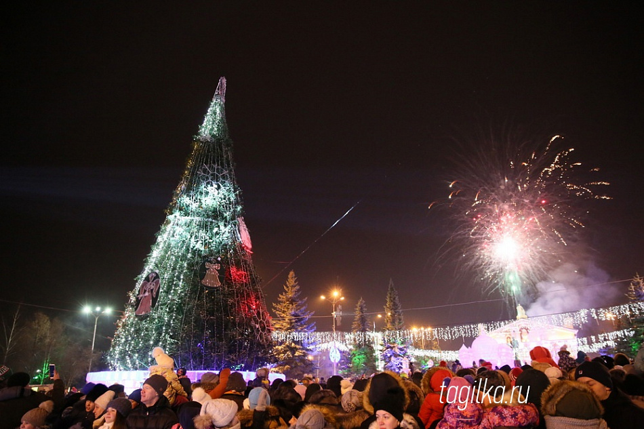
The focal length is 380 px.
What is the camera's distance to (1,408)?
4.67 meters

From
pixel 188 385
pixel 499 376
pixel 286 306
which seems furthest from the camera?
pixel 286 306

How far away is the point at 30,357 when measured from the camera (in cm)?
3247

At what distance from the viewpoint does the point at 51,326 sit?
3494 cm

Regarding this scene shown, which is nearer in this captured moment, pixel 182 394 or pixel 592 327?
pixel 182 394

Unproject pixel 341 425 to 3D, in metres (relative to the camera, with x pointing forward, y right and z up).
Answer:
(3.96, 0.20, -2.20)

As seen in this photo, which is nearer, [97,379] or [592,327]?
[97,379]

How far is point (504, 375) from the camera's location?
5.12m

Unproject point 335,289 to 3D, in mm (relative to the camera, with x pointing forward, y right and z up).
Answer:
(28047, 1025, -5551)

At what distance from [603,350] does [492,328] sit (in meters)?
11.1

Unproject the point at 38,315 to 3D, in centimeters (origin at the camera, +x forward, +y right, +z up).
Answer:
(3375, -2519, -897)

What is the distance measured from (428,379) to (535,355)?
3.77m

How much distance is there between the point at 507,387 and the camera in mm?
4953

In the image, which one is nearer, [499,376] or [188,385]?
[499,376]

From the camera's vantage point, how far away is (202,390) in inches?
171

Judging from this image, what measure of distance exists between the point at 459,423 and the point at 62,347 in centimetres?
4191

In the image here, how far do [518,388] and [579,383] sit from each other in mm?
674

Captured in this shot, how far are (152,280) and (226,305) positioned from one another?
2.91 metres

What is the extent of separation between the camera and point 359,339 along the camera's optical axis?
45.5m

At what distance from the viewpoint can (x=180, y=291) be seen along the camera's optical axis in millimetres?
14242

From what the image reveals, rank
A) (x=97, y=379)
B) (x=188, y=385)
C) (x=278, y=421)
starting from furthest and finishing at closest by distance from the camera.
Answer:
(x=97, y=379) → (x=188, y=385) → (x=278, y=421)

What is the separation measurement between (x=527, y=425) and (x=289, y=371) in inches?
1176

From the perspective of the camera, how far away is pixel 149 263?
1515 centimetres
